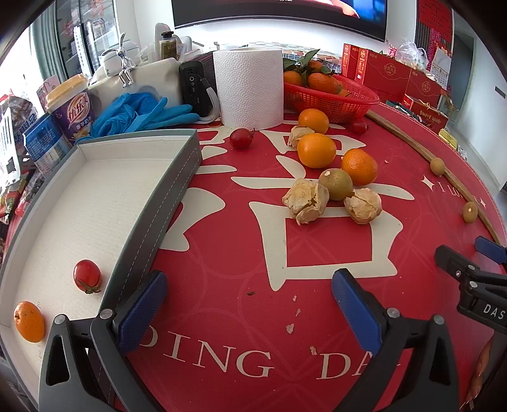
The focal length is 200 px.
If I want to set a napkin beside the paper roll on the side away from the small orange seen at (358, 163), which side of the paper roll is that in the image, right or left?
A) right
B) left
B
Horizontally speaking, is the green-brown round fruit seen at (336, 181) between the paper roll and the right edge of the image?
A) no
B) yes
B
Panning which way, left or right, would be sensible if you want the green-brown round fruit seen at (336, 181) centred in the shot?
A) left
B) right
B
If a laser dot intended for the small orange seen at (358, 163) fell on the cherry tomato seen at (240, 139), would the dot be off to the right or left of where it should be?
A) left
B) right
A
